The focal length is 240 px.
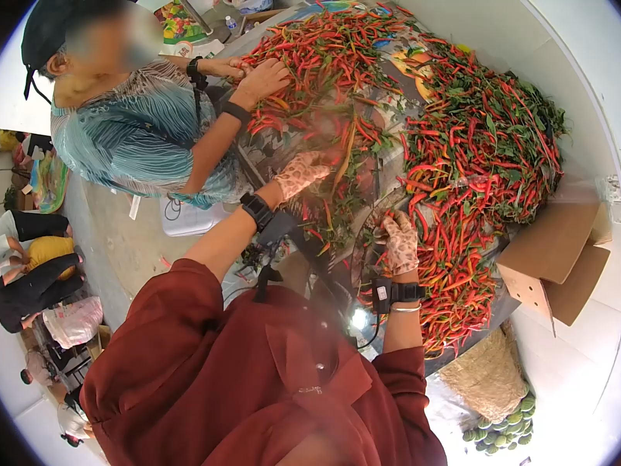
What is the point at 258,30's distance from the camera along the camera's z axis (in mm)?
532

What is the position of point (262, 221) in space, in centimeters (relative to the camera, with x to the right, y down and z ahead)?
(-8.3, -1.9, 41.0)

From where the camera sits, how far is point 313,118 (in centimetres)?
53.6

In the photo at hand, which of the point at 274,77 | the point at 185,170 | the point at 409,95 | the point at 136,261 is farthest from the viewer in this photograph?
the point at 136,261

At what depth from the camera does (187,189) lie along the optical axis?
1.363ft

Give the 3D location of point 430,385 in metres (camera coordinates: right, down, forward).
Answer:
(0.796, 1.050, 1.227)

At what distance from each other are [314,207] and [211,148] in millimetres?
267

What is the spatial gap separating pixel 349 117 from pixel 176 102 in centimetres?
40.0

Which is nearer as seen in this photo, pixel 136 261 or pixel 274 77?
pixel 274 77

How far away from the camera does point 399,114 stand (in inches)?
19.97

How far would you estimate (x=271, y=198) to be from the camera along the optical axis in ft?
1.366

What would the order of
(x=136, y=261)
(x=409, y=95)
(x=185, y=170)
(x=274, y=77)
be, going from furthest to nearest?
(x=136, y=261) → (x=409, y=95) → (x=274, y=77) → (x=185, y=170)

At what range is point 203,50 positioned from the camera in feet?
2.882

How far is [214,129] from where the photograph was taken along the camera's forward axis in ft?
1.321

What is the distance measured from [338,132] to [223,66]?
0.334 m

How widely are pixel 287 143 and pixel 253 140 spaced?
0.301 ft

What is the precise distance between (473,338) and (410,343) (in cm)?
37.1

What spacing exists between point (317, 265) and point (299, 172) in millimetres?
245

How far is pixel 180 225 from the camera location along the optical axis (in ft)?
2.867

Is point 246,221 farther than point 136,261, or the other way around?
point 136,261

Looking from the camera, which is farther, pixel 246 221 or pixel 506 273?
pixel 506 273

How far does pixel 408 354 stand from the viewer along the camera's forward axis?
35.3 cm

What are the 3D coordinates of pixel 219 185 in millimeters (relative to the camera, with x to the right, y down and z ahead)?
(-254, -129, 619)
